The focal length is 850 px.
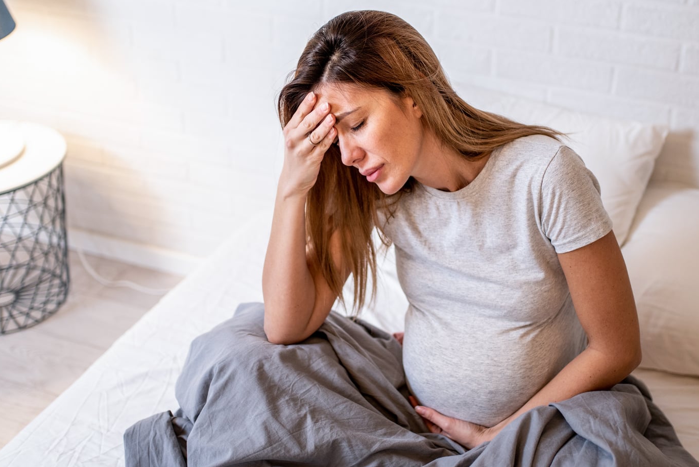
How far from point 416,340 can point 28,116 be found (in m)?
1.67

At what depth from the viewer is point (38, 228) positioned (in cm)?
253

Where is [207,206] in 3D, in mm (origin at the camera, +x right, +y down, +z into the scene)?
(-412, -81, 2497)

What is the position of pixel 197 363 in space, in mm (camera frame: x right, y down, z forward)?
(-249, 213, 1425)

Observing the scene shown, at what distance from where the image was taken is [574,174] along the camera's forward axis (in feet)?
3.96

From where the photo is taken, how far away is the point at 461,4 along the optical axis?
1.94 meters

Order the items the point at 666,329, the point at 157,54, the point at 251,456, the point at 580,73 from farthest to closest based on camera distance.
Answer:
the point at 157,54 → the point at 580,73 → the point at 666,329 → the point at 251,456

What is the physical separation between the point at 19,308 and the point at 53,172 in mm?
394

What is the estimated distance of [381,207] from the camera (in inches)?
54.2

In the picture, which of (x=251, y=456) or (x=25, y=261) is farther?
(x=25, y=261)

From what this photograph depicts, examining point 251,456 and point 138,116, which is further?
point 138,116

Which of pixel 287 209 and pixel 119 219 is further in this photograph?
pixel 119 219

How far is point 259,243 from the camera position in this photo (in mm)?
2065

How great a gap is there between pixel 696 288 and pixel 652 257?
0.35 ft

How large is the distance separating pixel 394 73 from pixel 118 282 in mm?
1640

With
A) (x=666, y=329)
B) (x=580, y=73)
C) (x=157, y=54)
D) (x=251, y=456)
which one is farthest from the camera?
(x=157, y=54)

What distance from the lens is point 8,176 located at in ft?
7.15

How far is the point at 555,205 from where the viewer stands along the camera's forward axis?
119 centimetres

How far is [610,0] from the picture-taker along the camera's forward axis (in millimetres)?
1795

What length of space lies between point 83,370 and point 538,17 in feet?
4.64

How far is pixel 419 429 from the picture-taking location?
142 cm

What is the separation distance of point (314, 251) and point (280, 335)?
0.15m

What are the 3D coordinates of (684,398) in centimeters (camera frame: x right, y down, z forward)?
(62, 31, 156)
